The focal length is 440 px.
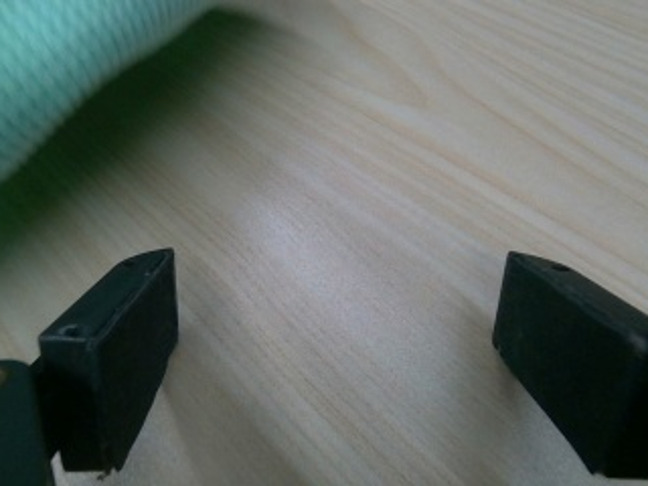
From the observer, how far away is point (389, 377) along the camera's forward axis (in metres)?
0.102

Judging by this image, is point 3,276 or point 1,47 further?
point 3,276

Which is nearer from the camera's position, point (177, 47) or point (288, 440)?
point (288, 440)

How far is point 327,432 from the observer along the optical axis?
95 millimetres

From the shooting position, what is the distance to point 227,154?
0.428 ft

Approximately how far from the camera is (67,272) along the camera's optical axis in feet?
0.357

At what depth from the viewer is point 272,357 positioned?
0.335 ft

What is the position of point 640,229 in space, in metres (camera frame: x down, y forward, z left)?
(-0.004, 0.125, -0.086)

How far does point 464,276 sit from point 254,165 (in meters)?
0.066

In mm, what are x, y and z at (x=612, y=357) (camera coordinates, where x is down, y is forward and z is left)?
(17, 66, -42)

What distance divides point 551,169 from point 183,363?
4.60 inches

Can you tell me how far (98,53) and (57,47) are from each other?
11 millimetres

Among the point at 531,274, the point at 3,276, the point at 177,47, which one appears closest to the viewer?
the point at 531,274

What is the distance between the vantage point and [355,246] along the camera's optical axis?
0.118 m

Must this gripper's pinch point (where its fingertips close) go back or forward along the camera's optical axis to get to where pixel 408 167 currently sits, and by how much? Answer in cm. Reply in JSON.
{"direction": "forward", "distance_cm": 1.9}

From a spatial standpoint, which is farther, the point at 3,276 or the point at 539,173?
the point at 539,173

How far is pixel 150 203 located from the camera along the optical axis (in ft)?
0.395

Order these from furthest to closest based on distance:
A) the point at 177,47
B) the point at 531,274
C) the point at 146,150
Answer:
the point at 177,47 > the point at 146,150 > the point at 531,274

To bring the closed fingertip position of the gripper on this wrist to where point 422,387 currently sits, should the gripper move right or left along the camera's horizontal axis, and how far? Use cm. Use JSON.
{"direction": "right", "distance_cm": 2.1}

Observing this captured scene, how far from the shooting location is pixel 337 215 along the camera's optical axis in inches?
4.81

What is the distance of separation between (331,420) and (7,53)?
10.3 cm

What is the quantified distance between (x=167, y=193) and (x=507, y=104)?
0.365 feet

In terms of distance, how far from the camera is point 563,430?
0.075 metres

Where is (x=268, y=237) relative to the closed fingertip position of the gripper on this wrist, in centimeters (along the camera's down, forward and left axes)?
(-0.8, 0.5, 1.6)

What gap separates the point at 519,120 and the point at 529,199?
3.1 centimetres

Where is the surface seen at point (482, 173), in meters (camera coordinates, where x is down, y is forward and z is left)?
(-0.021, 0.133, -0.046)

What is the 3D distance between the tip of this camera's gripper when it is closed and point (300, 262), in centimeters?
0.7
